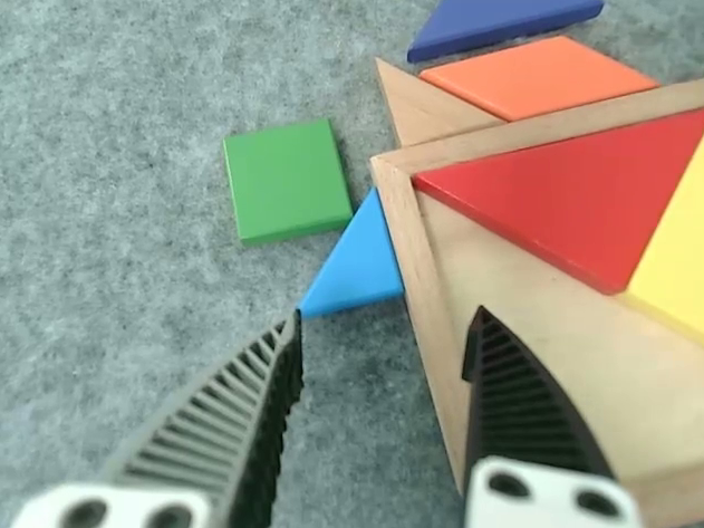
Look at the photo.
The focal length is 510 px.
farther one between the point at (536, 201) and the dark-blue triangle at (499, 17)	The dark-blue triangle at (499, 17).
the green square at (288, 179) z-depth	14.0 cm.
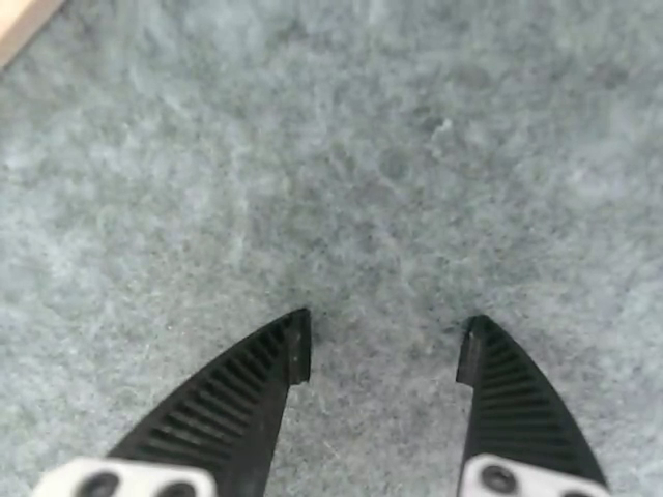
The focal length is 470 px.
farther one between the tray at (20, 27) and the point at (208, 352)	The point at (208, 352).
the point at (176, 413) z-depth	8.4 cm.
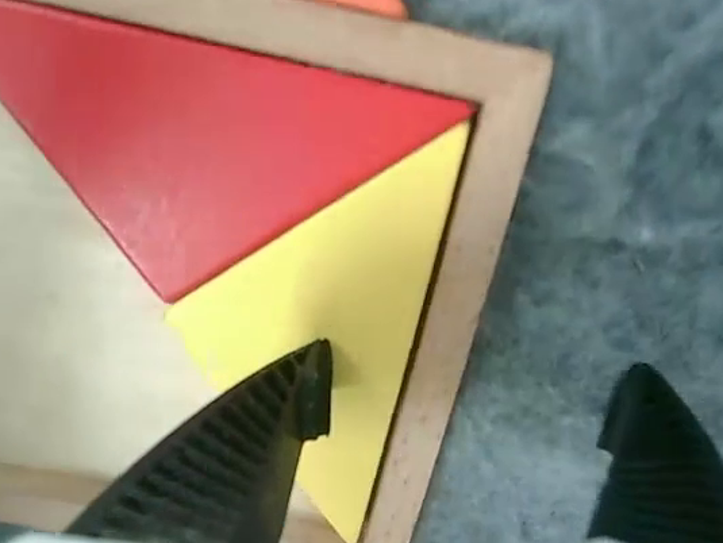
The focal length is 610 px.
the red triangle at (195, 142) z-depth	11.8 cm.
